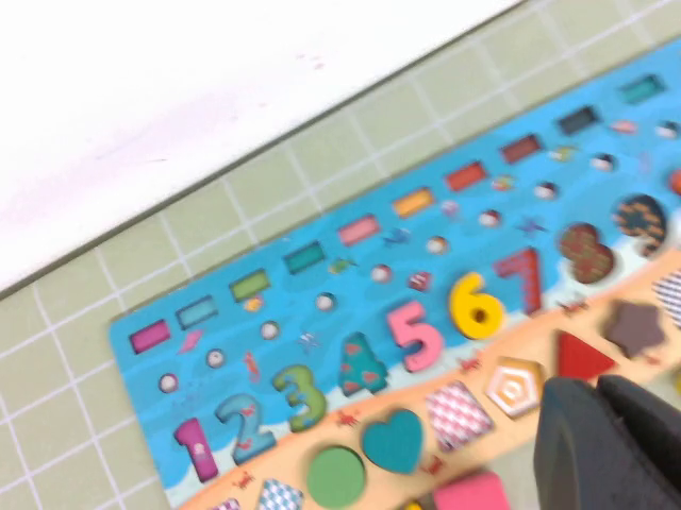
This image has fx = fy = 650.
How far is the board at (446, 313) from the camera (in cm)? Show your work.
Real size ≈ 17.6 cm
Edges: (381, 186), (514, 445)
Size in pixels = sqrt((514 - 381)^2 + (445 - 186)^2) = 291 px
Depth = focal length * real size / size in pixels = 650 * 17.6 / 291 = 39.3 cm
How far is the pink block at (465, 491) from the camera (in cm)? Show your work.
Real size ≈ 3.7 cm
Edges: (435, 491), (503, 491)
Size in pixels = 503 - 435 = 68 px
Depth = focal length * real size / size in pixels = 650 * 3.7 / 68 = 35.4 cm
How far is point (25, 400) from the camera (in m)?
0.415
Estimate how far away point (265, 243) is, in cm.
42.0
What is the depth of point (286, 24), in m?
0.357
